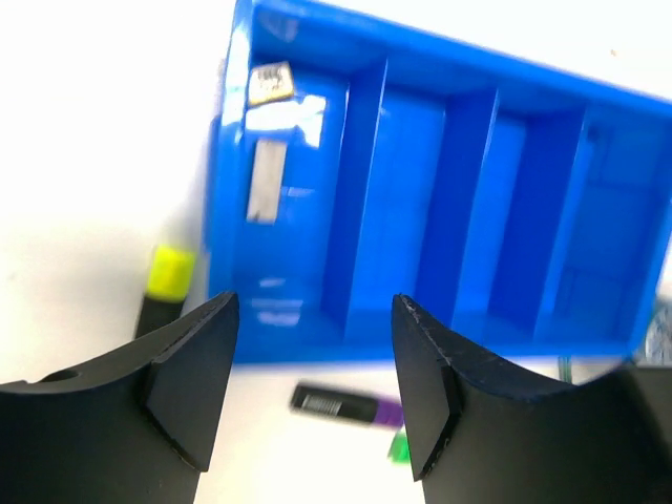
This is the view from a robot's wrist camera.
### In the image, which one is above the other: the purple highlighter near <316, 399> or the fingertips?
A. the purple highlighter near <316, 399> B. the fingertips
B

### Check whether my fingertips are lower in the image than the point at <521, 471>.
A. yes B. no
B

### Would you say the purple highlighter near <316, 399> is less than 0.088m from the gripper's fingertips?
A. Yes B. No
B

